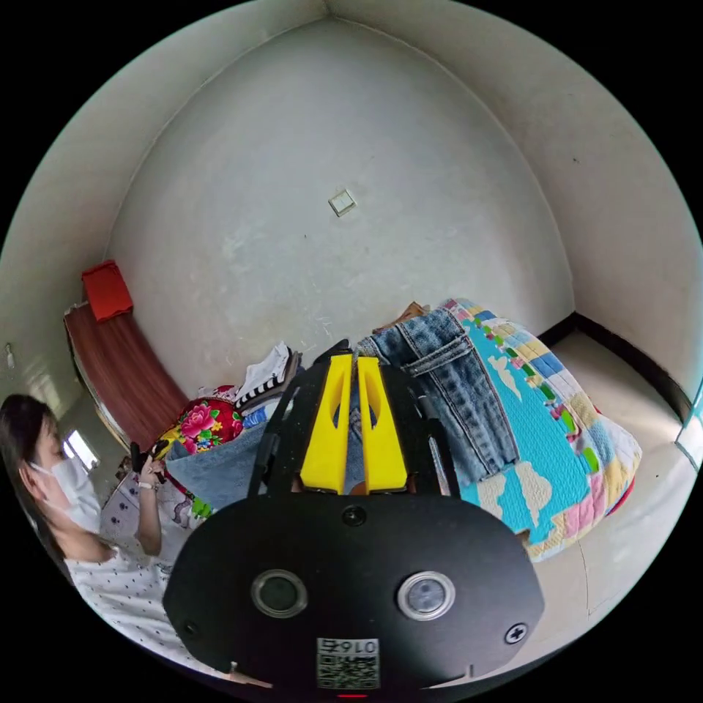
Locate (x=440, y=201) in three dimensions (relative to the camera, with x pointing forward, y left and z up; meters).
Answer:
(0.824, -0.439, 0.786)

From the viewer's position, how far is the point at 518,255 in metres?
0.88

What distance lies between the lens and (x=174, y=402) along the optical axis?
131.6cm

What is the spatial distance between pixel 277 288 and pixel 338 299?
353 millimetres

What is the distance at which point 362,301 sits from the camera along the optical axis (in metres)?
1.08

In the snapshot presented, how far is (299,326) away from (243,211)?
75.8 centimetres

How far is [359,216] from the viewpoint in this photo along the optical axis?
2.932ft

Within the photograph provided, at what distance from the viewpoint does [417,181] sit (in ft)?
2.60

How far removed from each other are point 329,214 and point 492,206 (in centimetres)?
88.7

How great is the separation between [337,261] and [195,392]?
157.4 centimetres

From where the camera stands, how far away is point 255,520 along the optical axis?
41mm

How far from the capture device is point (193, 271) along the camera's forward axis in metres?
1.04

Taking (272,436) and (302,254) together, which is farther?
(302,254)

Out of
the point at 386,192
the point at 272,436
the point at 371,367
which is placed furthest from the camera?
the point at 386,192

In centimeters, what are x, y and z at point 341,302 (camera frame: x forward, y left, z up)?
(109.4, 7.0, 28.9)

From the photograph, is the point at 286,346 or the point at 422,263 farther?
the point at 286,346

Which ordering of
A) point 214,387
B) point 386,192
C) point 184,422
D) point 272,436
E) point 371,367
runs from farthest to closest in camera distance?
point 214,387
point 184,422
point 386,192
point 371,367
point 272,436

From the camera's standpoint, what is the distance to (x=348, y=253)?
3.209 feet

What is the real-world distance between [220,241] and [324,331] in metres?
0.85

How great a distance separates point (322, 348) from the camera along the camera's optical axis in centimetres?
123.5

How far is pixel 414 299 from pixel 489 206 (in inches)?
27.61

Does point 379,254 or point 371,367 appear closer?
point 371,367

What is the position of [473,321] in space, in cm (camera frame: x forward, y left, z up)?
(69.3, -44.6, 13.1)
